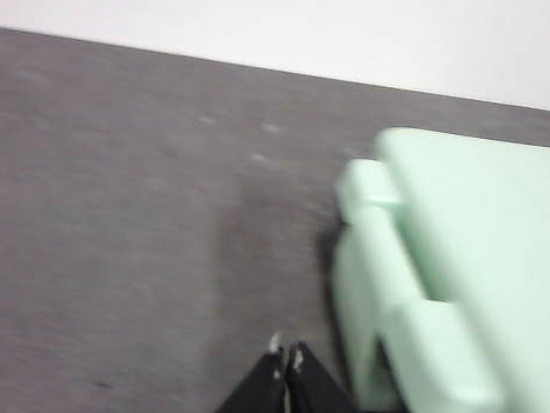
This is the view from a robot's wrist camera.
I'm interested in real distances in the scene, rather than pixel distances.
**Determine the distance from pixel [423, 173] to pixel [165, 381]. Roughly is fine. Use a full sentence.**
The vector from pixel [423, 173] to pixel [165, 381] has a length of 17 cm.

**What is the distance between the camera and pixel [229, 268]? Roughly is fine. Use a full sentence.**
Looking through the camera, pixel [229, 268] is about 33 cm away.

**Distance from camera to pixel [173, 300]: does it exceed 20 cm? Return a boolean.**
True

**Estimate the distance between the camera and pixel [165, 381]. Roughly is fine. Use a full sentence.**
The image puts pixel [165, 381] at a depth of 25 cm.

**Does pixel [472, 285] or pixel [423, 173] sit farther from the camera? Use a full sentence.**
Seen from the camera, of pixel [472, 285] and pixel [423, 173] the further one is pixel [423, 173].

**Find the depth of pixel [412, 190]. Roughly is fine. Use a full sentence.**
The camera sees pixel [412, 190] at a depth of 28 cm.

